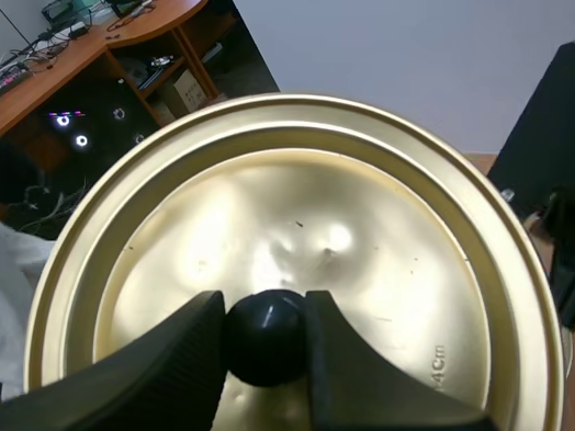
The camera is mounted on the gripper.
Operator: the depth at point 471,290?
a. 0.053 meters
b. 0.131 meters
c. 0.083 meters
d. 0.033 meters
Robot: b.
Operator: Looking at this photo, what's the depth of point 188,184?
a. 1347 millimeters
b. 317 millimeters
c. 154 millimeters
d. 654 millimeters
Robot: c.
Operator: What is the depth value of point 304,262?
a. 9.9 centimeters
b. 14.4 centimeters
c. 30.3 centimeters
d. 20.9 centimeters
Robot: b.
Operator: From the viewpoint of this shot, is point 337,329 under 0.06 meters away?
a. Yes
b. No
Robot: b.
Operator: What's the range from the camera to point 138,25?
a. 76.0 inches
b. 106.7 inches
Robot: a.
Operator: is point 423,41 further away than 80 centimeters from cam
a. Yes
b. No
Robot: b.
